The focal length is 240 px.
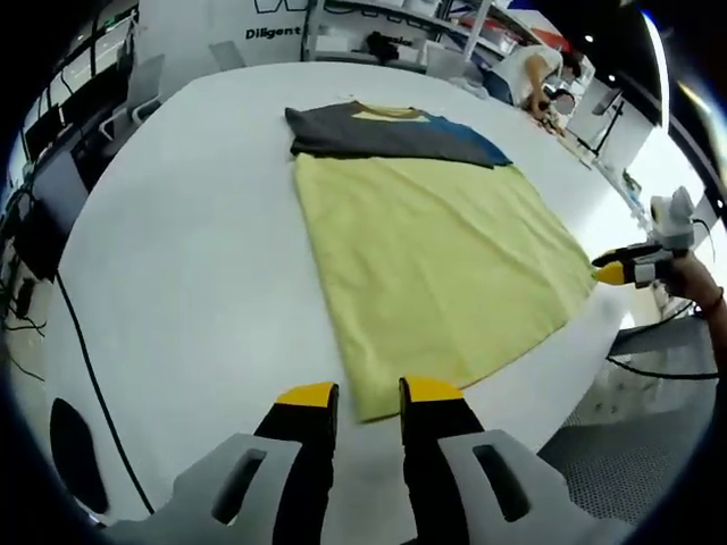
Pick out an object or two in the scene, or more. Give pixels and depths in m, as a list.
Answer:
- garment (437,244): 0.193 m

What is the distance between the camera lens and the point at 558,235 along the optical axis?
0.26 metres

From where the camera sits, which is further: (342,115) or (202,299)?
(342,115)

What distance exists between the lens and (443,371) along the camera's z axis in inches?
5.34

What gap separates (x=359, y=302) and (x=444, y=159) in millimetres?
241

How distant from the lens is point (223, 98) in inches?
13.57

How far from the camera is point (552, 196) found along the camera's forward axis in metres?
0.33

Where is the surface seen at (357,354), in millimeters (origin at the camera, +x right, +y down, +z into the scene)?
(-7, 48, 134)

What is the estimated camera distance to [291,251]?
0.17 meters

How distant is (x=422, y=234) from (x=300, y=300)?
0.365 ft

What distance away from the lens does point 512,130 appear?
56.2cm

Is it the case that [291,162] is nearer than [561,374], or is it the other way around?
[561,374]

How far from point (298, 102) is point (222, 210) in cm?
29.7

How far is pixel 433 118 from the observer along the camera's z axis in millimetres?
382

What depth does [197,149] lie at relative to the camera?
22.4cm

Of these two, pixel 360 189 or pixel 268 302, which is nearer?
pixel 268 302

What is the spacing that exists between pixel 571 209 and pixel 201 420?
0.58 m

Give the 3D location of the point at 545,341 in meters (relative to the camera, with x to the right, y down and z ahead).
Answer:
(0.152, 0.060, 0.161)
